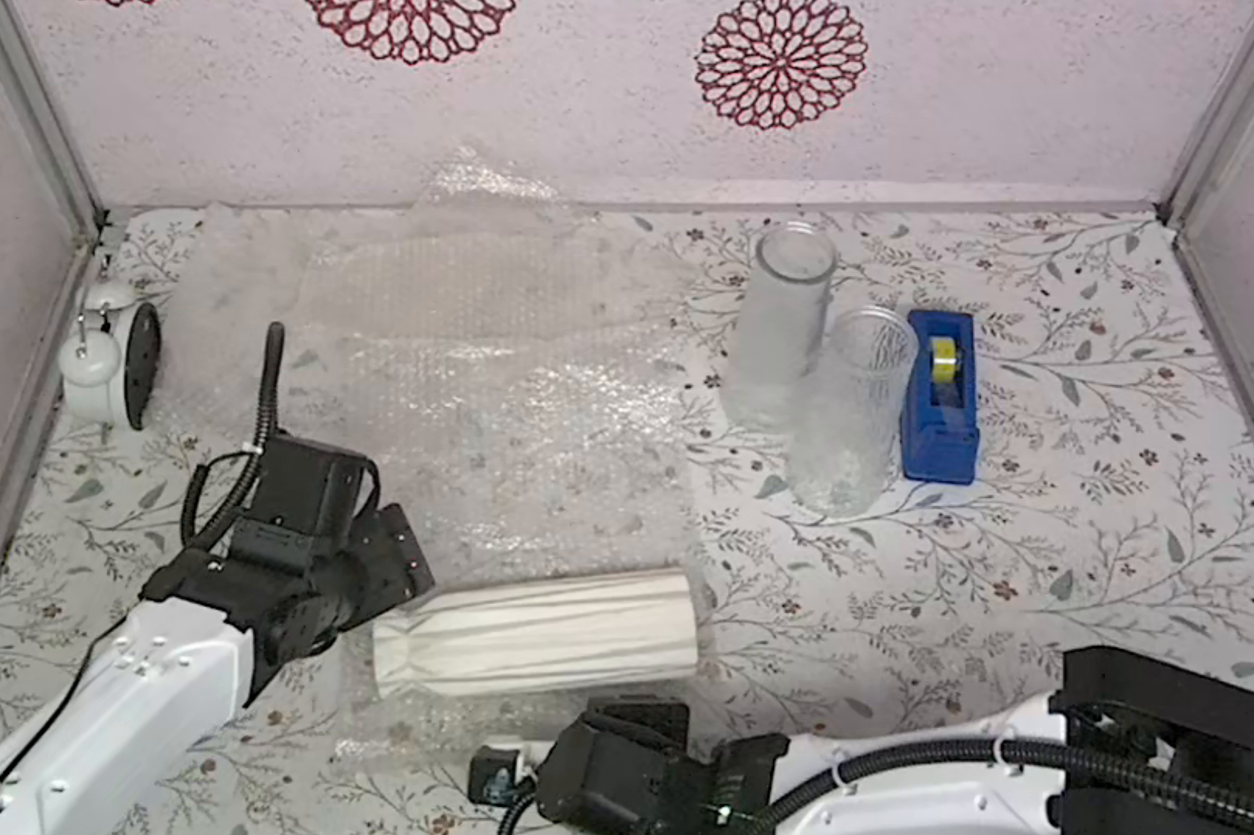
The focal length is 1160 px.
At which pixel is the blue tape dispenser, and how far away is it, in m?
(939, 435), 0.981 m
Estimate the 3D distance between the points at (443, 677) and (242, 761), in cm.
16.4
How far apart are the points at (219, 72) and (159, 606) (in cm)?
68.7
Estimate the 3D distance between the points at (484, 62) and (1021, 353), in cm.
60.0
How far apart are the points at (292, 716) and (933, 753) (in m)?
0.537
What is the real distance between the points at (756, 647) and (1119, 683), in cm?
46.3
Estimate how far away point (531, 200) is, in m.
1.235
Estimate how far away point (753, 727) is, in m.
0.888
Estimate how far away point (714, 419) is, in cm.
107.1
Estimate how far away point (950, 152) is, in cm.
124.3
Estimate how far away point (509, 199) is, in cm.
122.7
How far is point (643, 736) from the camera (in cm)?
78.1
